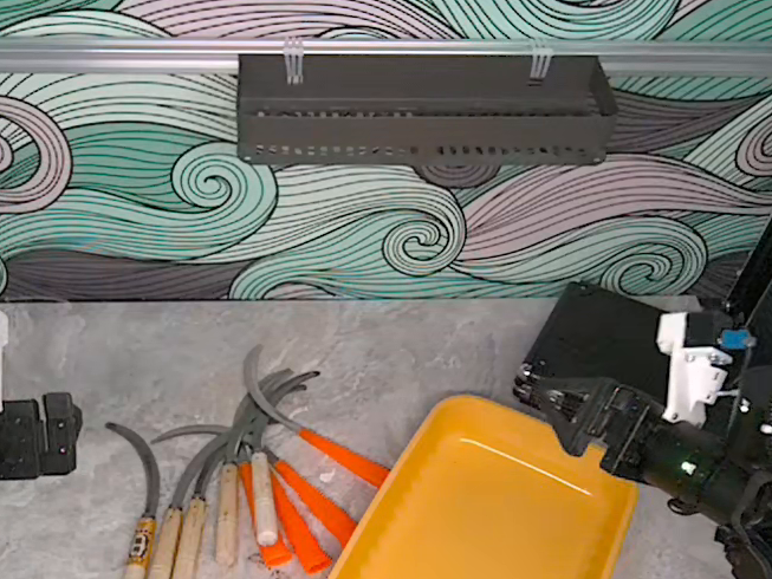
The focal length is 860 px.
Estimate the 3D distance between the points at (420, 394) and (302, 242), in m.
0.273
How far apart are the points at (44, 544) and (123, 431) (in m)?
0.177
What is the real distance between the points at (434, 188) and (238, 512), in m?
0.502
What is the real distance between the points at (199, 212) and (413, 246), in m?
0.303
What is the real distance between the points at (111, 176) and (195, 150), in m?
0.118
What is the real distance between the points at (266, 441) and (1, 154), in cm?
49.8
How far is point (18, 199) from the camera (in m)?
1.152
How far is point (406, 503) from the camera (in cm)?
100.3
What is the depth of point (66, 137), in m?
1.076
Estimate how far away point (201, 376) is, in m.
1.157
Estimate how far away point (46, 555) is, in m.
0.985
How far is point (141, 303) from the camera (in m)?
1.259
